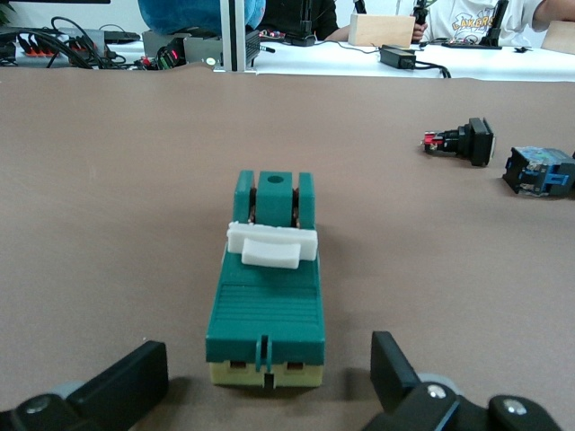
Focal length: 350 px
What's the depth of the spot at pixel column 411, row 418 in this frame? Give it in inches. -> 3.5
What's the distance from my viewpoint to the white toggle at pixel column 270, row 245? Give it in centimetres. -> 14.4
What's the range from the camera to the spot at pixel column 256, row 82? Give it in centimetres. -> 59.0
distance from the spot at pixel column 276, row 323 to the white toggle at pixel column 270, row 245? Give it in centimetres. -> 3.2
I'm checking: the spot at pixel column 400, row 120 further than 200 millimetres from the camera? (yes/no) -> Yes.
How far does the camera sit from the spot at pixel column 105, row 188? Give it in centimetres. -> 27.1
